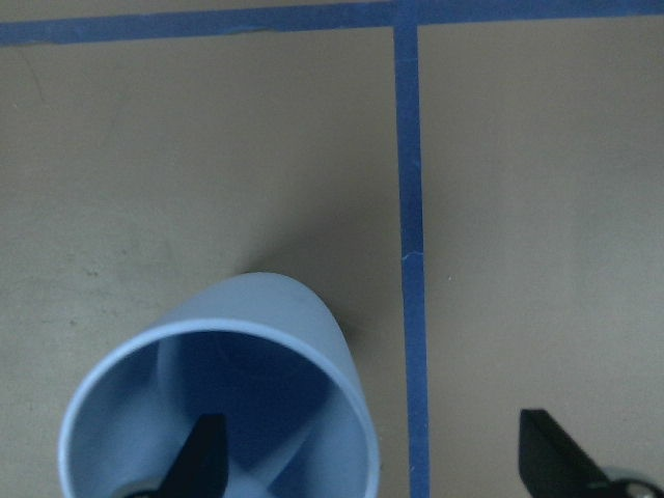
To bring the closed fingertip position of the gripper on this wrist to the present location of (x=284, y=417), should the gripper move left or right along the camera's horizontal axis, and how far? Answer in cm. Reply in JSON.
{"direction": "left", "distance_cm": 3.3}

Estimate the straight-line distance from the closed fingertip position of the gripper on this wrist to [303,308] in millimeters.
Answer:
45

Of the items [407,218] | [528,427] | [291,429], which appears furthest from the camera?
[407,218]

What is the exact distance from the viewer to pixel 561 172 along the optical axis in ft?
0.679

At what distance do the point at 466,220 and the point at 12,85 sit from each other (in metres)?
0.200

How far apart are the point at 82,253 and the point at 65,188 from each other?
2.9 centimetres

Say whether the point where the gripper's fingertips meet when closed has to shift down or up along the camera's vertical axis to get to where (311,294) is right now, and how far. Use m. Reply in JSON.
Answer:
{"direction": "up", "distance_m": 0.039}

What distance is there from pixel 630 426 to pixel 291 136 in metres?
0.209

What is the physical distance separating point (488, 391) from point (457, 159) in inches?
4.28

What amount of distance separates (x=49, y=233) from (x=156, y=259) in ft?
0.155

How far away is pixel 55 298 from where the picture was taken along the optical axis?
0.214m

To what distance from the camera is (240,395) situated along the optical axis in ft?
0.676

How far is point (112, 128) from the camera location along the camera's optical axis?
0.201m

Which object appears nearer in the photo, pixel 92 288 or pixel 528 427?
pixel 528 427

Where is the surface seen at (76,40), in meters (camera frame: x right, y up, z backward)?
(-0.107, 0.084, -0.195)

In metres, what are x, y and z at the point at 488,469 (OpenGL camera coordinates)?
(0.072, -0.108, -0.231)

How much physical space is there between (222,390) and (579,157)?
18.2cm

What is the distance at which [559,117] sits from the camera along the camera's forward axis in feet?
0.666

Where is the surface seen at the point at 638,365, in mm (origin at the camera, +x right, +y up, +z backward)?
(140, -56, -223)

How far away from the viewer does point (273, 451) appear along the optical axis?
175 millimetres

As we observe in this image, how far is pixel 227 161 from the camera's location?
20.4 centimetres

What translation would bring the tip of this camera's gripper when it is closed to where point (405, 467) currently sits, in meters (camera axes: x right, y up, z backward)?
(0.021, -0.046, -0.070)

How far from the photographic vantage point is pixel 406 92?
200 mm

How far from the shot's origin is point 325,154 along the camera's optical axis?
0.204 meters

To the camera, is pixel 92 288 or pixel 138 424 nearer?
pixel 138 424

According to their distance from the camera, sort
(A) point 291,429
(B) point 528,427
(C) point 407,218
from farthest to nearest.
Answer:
(C) point 407,218, (A) point 291,429, (B) point 528,427

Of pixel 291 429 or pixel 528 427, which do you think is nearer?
pixel 528 427
